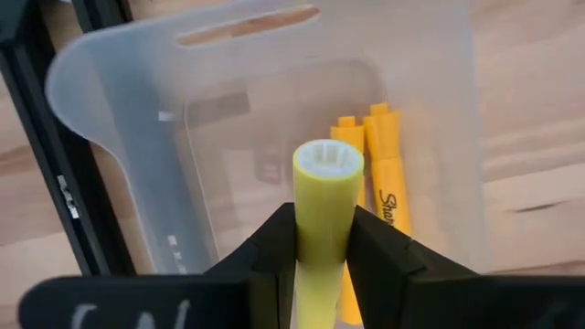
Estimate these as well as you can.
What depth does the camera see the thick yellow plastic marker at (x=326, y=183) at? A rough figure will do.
About 7cm.

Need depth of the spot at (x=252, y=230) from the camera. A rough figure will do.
About 19cm.

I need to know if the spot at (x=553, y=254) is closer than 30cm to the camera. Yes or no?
Yes.

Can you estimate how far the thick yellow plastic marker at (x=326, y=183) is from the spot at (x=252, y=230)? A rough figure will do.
About 13cm.

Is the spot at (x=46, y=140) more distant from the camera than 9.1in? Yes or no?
No.

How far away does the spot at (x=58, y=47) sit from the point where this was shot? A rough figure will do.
About 18cm.

